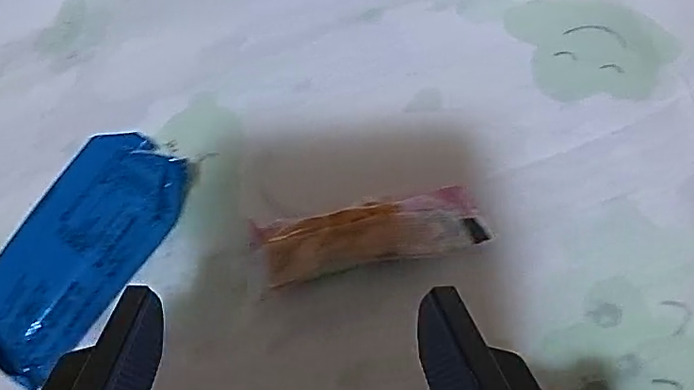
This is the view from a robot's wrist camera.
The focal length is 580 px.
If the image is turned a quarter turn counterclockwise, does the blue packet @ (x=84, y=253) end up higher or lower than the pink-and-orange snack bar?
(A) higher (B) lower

(B)

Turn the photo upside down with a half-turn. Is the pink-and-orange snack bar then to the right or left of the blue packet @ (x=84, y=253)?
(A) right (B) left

(B)

